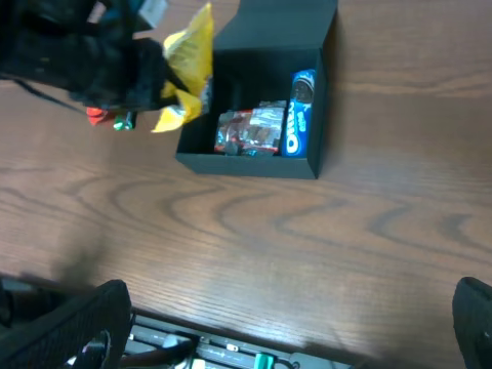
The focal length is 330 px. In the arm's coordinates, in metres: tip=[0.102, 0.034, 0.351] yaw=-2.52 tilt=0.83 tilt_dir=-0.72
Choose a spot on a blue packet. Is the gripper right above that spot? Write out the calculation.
Blue packet: at (297, 121)
Where the gripper would land: (358, 312)
Offset right in the picture ~ -0.067 m
Offset up in the picture ~ 0.262 m
Picture right, in the arm's axes = (cos(yaw), sin(yaw)) = (cos(-2.52), sin(-2.52)) = (-0.813, -0.582)
Picture up, in the arm's axes = (-sin(yaw), cos(yaw)) = (0.582, -0.813)
Move = offset right * picture right + offset up * picture up = -0.067 * (-0.813, -0.582) + 0.262 * (0.582, -0.813) = (0.207, -0.174) m
New position = tip + move = (0.102, 0.034) + (0.207, -0.174) = (0.309, -0.140) m
Distance to move = sqrt(0.207**2 + (-0.174)**2) = 0.270 m
Lined up (within 0.02 m)? 0.270 >= 0.02, so no
